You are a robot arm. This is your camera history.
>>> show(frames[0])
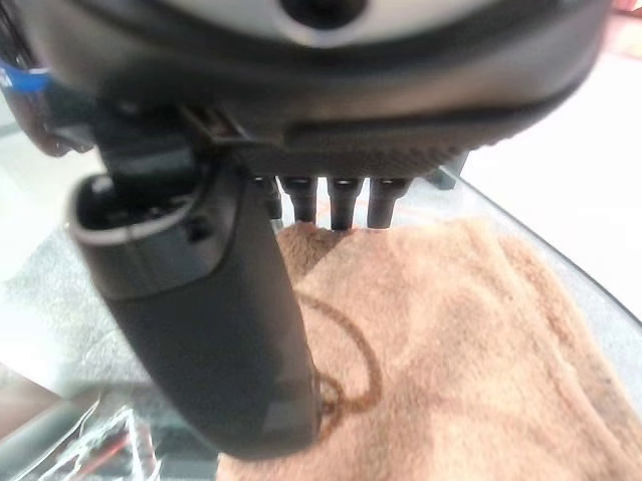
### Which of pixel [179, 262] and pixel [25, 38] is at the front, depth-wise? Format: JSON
{"estimate": "pixel [179, 262]"}

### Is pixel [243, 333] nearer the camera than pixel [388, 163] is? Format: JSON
{"estimate": true}

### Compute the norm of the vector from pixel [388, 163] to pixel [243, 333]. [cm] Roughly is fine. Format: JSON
{"estimate_cm": 5}

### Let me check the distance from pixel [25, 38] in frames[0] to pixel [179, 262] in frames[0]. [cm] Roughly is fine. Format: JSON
{"estimate_cm": 35}

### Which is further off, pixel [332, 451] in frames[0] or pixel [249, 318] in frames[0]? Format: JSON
{"estimate": "pixel [332, 451] in frames[0]"}

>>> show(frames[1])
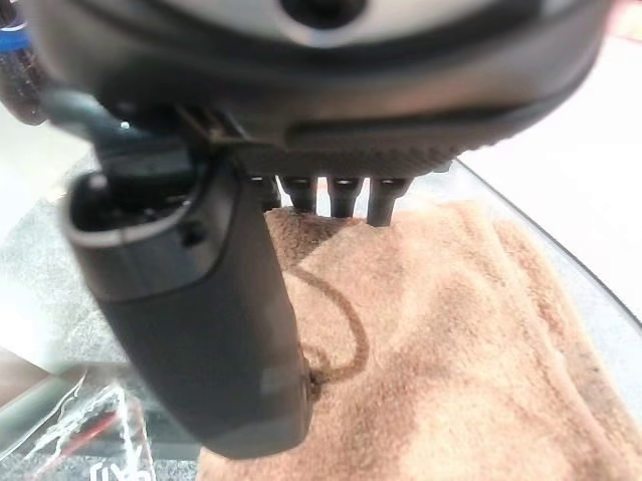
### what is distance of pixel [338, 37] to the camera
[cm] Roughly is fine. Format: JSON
{"estimate_cm": 4}

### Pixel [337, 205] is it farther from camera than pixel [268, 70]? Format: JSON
{"estimate": true}

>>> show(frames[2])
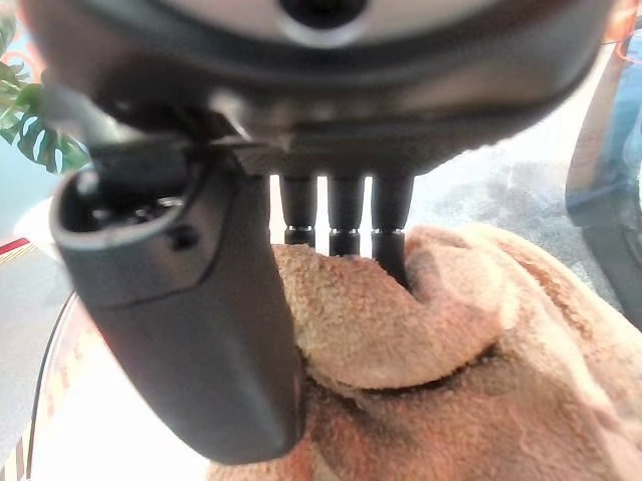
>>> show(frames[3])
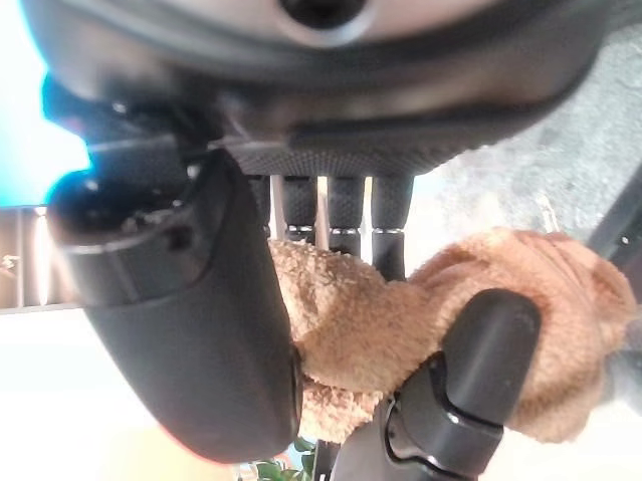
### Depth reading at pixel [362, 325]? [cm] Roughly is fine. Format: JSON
{"estimate_cm": 9}

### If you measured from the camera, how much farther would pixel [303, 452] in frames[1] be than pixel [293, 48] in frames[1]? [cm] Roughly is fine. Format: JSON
{"estimate_cm": 8}

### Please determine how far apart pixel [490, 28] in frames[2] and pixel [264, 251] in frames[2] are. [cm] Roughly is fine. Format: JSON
{"estimate_cm": 5}

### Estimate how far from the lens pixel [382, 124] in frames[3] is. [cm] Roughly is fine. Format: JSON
{"estimate_cm": 6}

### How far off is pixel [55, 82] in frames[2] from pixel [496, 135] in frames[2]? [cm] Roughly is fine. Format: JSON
{"estimate_cm": 8}

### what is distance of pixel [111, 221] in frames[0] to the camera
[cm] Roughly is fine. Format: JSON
{"estimate_cm": 4}

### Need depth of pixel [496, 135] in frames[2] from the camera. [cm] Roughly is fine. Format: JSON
{"estimate_cm": 6}

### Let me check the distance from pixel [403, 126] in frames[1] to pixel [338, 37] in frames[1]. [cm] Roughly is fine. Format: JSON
{"estimate_cm": 2}

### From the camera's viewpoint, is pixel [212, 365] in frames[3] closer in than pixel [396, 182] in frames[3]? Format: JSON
{"estimate": true}

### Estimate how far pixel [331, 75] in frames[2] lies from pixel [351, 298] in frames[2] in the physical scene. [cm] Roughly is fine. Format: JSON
{"estimate_cm": 5}

